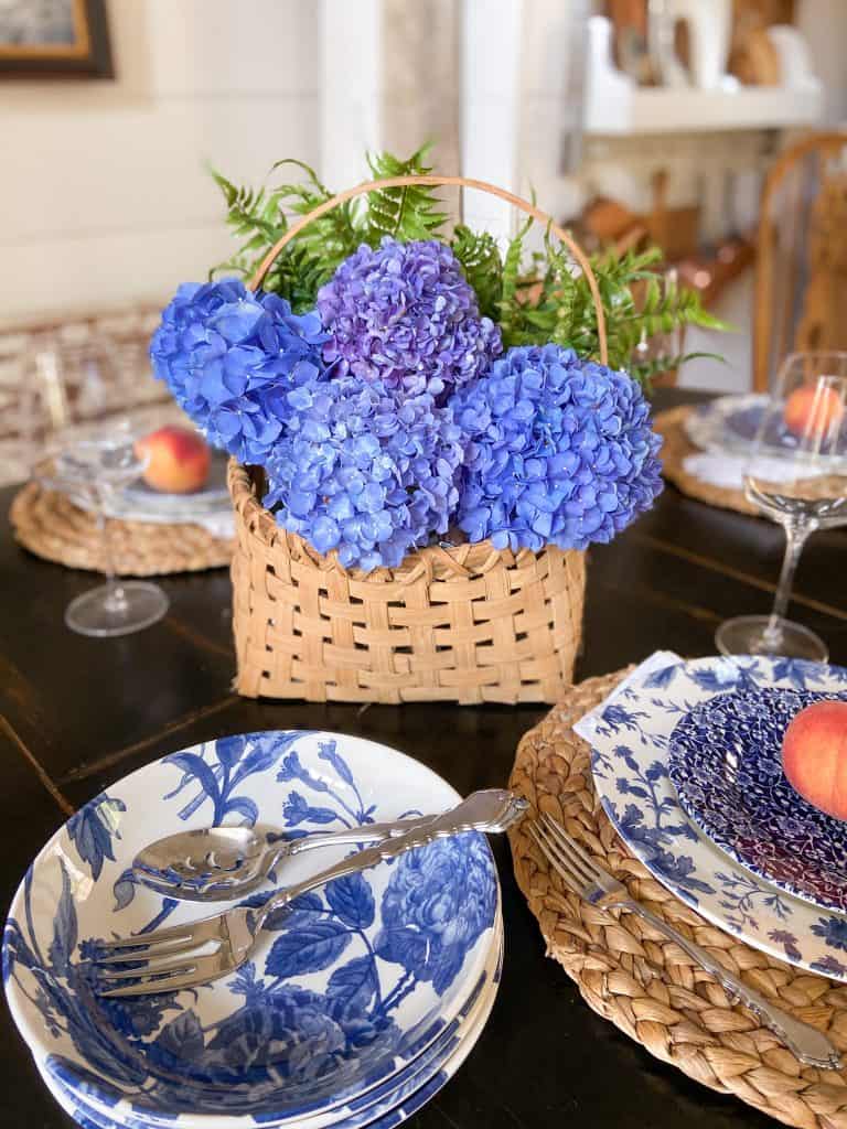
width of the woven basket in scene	22.6 centimetres
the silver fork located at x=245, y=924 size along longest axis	24.1 centimetres
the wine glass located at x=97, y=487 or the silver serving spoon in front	the silver serving spoon
